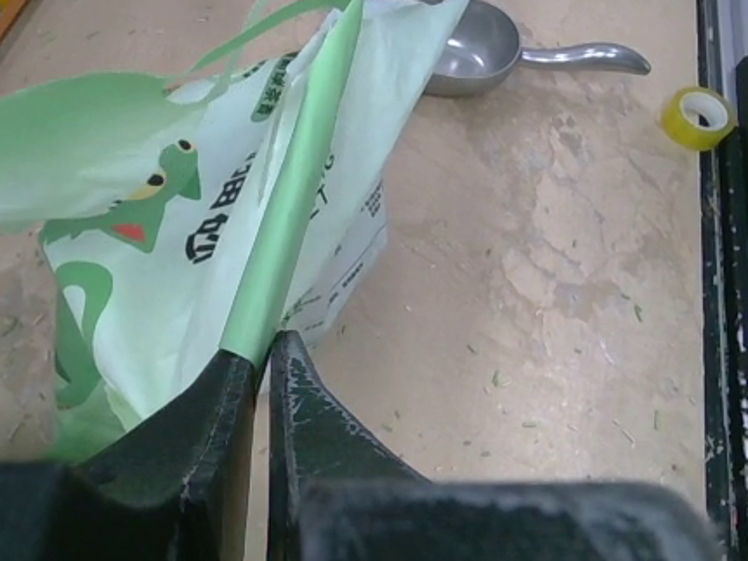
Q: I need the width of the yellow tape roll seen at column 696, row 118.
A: 0.046 meters
